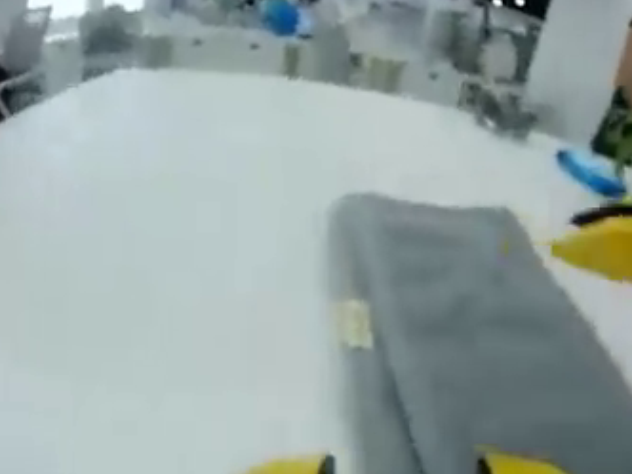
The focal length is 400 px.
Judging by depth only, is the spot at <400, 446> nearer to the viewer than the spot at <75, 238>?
Yes
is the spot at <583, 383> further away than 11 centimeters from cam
Yes
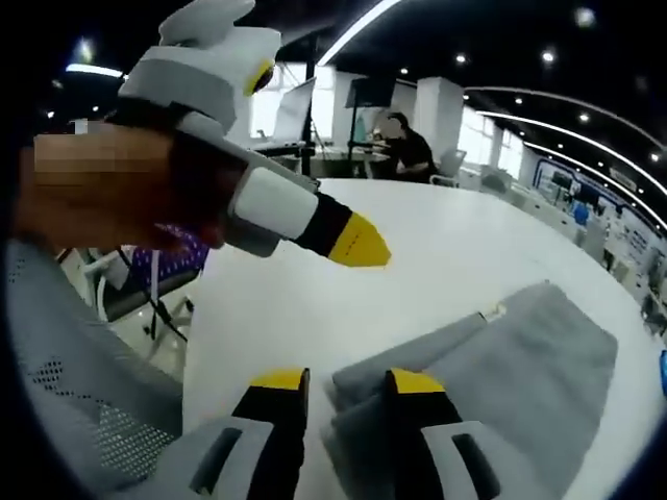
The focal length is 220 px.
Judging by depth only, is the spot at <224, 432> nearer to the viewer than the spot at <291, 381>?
Yes
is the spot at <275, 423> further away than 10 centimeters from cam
No
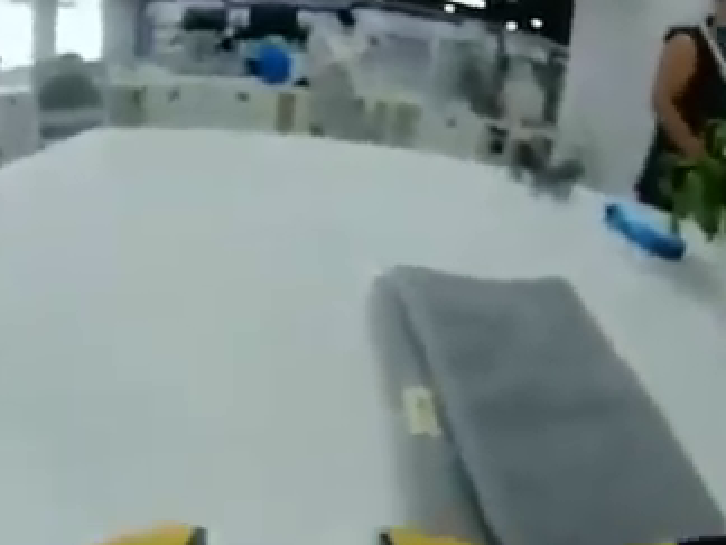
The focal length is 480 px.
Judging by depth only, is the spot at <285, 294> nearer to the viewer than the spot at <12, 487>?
No
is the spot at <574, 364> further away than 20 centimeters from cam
Yes
